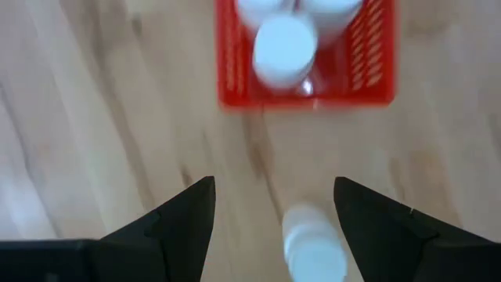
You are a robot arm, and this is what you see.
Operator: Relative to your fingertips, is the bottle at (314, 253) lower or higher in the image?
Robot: lower
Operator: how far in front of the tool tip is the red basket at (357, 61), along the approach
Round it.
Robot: 4 inches
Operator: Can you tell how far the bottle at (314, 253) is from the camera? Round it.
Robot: 6 inches
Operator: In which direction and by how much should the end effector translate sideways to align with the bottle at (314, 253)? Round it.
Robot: 1 inch right
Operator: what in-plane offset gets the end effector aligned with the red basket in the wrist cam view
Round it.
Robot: 3 inches right, 2 inches up
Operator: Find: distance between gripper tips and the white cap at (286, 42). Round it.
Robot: 3 inches
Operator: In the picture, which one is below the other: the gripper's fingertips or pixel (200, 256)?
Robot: pixel (200, 256)
